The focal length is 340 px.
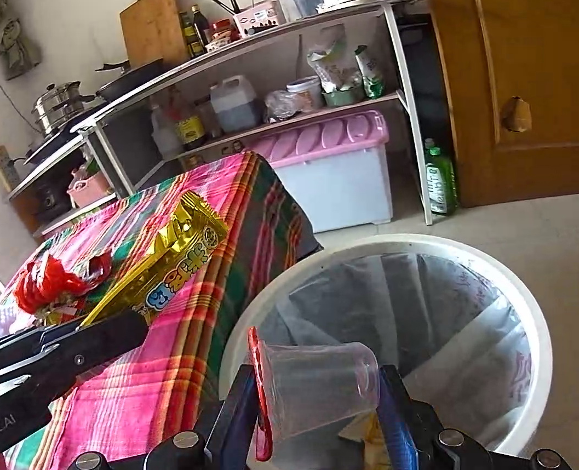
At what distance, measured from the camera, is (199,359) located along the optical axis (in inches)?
8.29

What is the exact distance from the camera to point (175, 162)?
4.787 ft

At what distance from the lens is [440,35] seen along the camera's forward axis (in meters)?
0.771

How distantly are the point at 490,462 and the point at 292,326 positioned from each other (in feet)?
0.846

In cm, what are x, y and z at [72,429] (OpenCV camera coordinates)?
(-16.4, 13.2, 17.8)

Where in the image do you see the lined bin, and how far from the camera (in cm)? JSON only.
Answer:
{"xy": [539, 327], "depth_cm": 17.3}

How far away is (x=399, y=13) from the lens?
997 millimetres

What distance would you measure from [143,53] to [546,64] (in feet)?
4.872

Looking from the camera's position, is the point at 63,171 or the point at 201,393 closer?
the point at 201,393

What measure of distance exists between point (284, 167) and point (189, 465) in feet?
3.363

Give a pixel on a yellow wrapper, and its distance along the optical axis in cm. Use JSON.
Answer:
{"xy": [372, 448], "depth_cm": 24.1}

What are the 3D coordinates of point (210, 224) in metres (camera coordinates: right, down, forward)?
(-0.040, -0.006, 0.169)

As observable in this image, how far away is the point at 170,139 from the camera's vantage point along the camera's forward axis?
4.302 ft

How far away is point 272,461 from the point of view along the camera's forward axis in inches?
6.67

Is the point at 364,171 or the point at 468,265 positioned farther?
the point at 364,171

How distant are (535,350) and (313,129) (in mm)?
1137

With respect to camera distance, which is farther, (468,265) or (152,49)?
(152,49)

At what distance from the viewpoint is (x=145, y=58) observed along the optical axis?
1.210m

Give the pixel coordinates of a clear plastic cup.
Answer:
(317, 389)

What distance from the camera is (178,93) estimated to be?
1227mm
